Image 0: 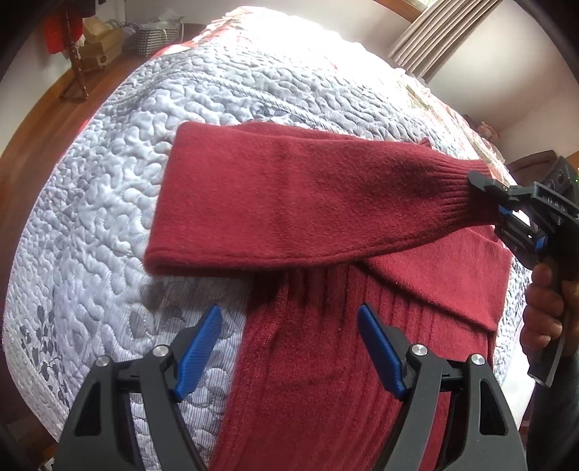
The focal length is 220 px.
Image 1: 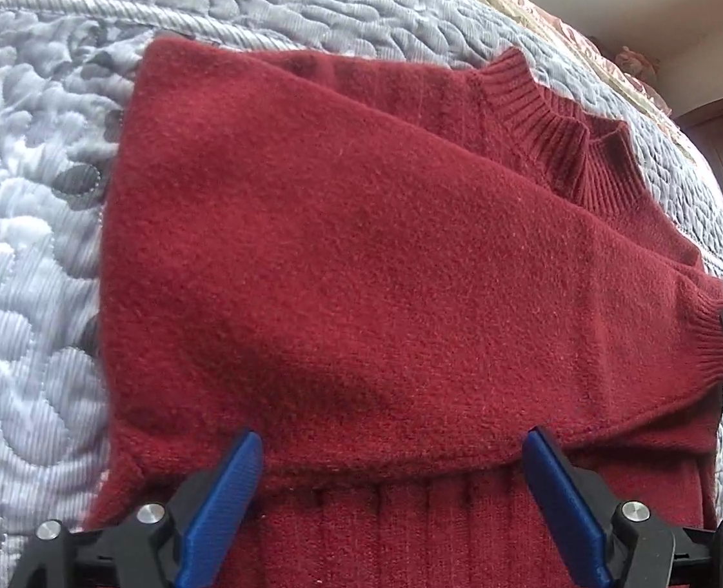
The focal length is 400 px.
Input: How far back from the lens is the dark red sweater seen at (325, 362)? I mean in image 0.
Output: ~18.4 centimetres
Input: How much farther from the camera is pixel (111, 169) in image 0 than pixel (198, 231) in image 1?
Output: 5.4 centimetres
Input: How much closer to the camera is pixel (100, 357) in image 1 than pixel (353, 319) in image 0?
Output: 10.0 centimetres
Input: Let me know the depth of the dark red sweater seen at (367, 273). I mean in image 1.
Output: ~14.8 centimetres
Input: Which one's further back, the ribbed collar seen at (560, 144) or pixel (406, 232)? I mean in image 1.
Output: the ribbed collar seen at (560, 144)
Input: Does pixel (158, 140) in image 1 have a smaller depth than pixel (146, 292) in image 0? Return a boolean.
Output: true
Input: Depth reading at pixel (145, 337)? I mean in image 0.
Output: ~13.3 centimetres
